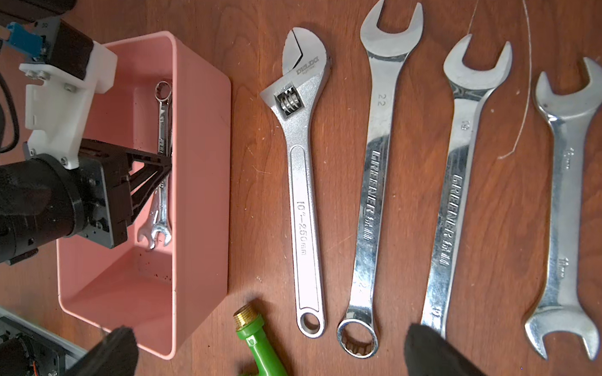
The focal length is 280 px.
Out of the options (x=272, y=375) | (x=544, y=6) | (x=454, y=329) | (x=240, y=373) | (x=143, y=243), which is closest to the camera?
(x=544, y=6)

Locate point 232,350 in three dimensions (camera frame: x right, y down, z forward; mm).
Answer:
(-72, 157, 293)

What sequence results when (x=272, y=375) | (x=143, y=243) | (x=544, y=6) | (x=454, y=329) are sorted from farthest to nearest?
1. (x=143, y=243)
2. (x=272, y=375)
3. (x=454, y=329)
4. (x=544, y=6)

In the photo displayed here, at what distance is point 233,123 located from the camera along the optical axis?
27.0 cm

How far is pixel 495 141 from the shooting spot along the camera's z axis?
0.20 meters

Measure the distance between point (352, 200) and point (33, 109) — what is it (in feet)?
0.80

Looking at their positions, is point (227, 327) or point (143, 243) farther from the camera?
point (143, 243)

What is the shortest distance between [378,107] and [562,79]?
0.10 meters

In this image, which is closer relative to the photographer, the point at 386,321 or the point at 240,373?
the point at 386,321

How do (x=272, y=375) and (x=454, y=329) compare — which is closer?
(x=454, y=329)

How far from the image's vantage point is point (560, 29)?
0.18 metres

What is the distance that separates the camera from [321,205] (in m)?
0.24

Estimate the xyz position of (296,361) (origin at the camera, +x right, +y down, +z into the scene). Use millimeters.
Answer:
(-6, 151, 267)

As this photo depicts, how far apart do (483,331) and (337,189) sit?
13.7 cm

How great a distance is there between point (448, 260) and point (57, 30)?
30.3 cm

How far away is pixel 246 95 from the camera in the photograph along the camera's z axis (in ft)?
0.86

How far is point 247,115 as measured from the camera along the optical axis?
0.26m

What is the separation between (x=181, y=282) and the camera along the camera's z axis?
0.21 m

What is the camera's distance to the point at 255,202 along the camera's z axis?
26.8cm

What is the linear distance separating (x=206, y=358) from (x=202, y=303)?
0.11 meters

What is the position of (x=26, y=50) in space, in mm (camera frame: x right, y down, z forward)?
(-181, -85, 170)

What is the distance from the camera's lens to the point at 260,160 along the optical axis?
263 millimetres

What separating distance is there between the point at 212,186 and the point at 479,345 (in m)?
0.23
